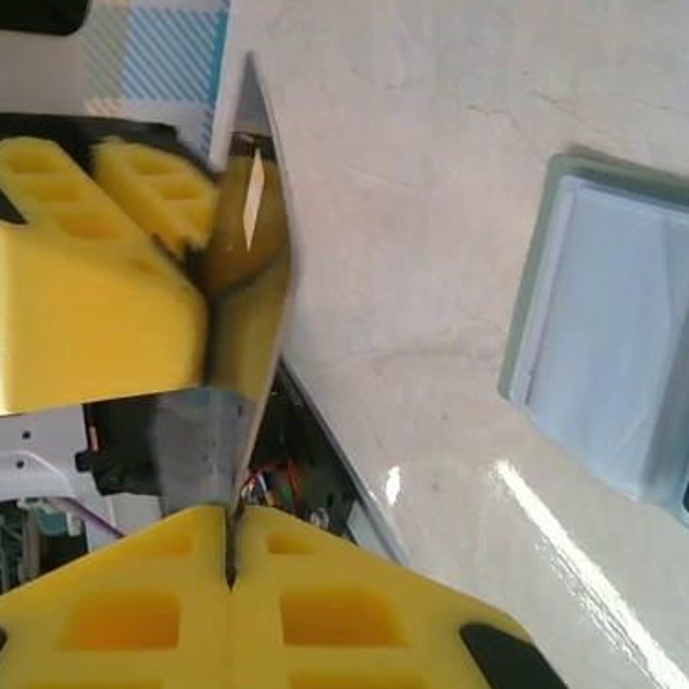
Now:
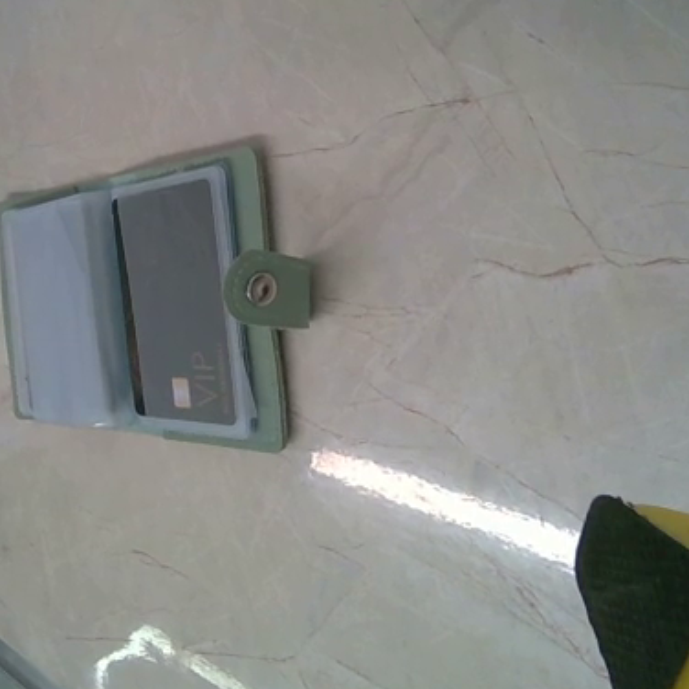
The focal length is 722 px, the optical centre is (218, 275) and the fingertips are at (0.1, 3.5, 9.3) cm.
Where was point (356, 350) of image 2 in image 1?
out of view
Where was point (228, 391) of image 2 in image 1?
out of view
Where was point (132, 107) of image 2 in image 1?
out of view
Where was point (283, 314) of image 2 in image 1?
out of view
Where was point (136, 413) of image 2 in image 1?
[682, 504]
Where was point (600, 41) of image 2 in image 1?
out of view
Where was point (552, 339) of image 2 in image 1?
out of view
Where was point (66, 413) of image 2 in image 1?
[580, 446]
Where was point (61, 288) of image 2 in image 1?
[626, 311]
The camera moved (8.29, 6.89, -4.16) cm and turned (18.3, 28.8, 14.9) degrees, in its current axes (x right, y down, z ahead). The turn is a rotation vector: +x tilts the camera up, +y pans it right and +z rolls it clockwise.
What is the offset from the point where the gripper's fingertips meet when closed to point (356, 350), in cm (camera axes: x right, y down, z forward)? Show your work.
Same point in image 1: out of view, so can't triangulate
Depth by eye ≈ 22.8 cm
Right of the camera = (x - centre x) · depth / focal length = (356 - 218) · 22.8 / 722 = 4.4 cm
Down from the camera = (y - centre y) · depth / focal length = (350 - 275) · 22.8 / 722 = 2.4 cm
Offset = (right, down, depth) - fingertips = (4.4, 2.4, 22.8) - (0.1, 3.5, 9.3) = (4.3, -1.1, 13.5) cm
Between the fingers? no
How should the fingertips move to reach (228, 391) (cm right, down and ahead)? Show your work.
Same point in image 1: out of view, so can't triangulate
Depth by eye ≈ 24.9 cm
Right of the camera = (x - centre x) · depth / focal length = (228 - 218) · 24.9 / 722 = 0.3 cm
Down from the camera = (y - centre y) · depth / focal length = (391 - 275) · 24.9 / 722 = 4.0 cm
Offset = (right, down, depth) - fingertips = (0.3, 4.0, 24.9) - (0.1, 3.5, 9.3) = (0.2, 0.5, 15.6) cm
Between the fingers? no
